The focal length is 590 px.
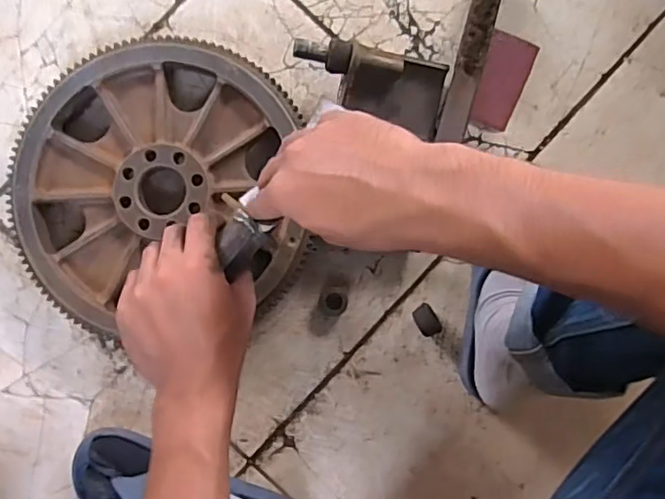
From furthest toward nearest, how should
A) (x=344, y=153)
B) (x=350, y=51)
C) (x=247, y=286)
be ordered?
(x=350, y=51) → (x=247, y=286) → (x=344, y=153)

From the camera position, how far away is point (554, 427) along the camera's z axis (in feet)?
2.11

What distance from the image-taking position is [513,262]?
257 mm

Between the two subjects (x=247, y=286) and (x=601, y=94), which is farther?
(x=601, y=94)

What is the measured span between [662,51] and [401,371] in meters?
0.45

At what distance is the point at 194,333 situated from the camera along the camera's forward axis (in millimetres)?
380

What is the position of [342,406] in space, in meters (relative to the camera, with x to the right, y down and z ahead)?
(0.011, 0.172, 0.648)

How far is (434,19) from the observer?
0.65 metres

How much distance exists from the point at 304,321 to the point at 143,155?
0.24 metres

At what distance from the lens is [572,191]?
248 mm

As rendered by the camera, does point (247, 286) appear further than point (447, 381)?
No

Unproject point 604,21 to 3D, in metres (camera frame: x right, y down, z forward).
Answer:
(0.298, -0.250, 0.647)

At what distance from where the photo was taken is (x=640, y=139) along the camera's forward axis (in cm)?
64.6

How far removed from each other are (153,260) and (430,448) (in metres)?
0.40

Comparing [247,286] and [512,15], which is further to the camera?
[512,15]

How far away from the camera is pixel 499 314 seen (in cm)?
55.3

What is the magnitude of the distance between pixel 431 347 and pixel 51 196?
43.7 cm

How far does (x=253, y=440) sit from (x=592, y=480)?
0.38 meters

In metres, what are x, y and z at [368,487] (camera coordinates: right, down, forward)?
(0.039, 0.258, 0.642)

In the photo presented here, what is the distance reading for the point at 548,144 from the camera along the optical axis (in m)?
0.65

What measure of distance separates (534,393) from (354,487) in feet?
0.78

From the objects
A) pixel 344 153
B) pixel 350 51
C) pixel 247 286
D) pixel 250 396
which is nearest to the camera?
pixel 344 153

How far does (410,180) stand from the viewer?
0.924 feet
